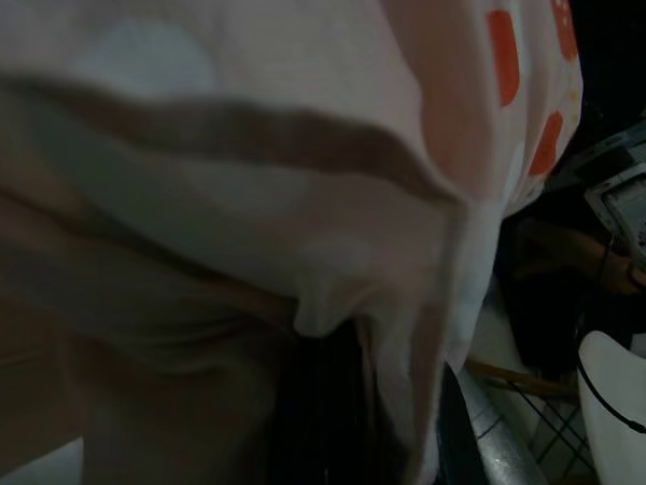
1. If I'm looking through this camera, how far away is point x=207, y=321?
A: 3.7 centimetres
B: 8.6 centimetres
C: 5.6 centimetres
B
2. Check whether the distance from the camera to point x=118, y=162 is below 20 centimetres.
A: No
B: Yes
B
3. What's the length of the vector from point x=143, y=350 to point x=156, y=137?
A: 4.5 centimetres
B: 9.6 centimetres
A
4. Estimate how far from the lens point x=143, y=350 is.
A: 20.5 centimetres
B: 13.7 centimetres
C: 9.2 centimetres
C
5. Quick one: depth of point x=156, y=137?
A: 7.7 centimetres
B: 10.8 centimetres
A
6. So how far is point x=116, y=164 from point x=167, y=43?
A: 4.0 centimetres
B: 2.3 centimetres
C: 6.9 centimetres
B
7. Tell me the distance between the camera and point x=79, y=132.
A: 7.7 centimetres
B: 19.6 centimetres
C: 31.3 centimetres
D: 12.3 centimetres
A
8. What is the depth value of point x=116, y=164?
A: 7.8 centimetres
B: 14.5 centimetres
C: 26.9 centimetres
D: 49.9 centimetres
A
